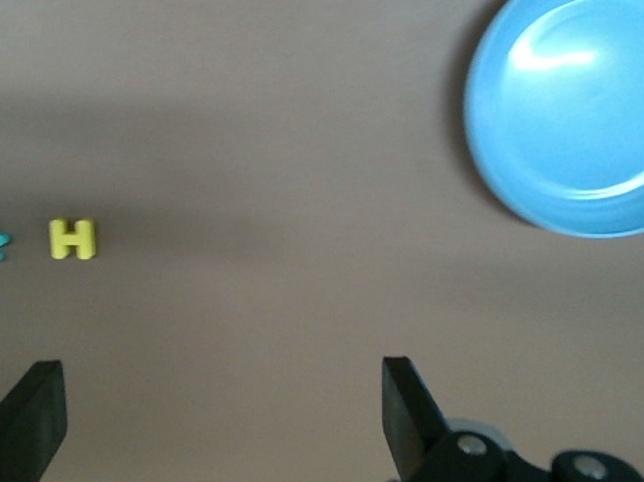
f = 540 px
Question: Horizontal and vertical move so the jaws point at the blue plate near (584, 89)?
Answer: Right by 242 millimeters, up by 91 millimeters

Question: Determine if the end effector, advanced 140 millimeters along its pointing direction, would still be short of the blue plate near (584, 89).
Answer: Yes

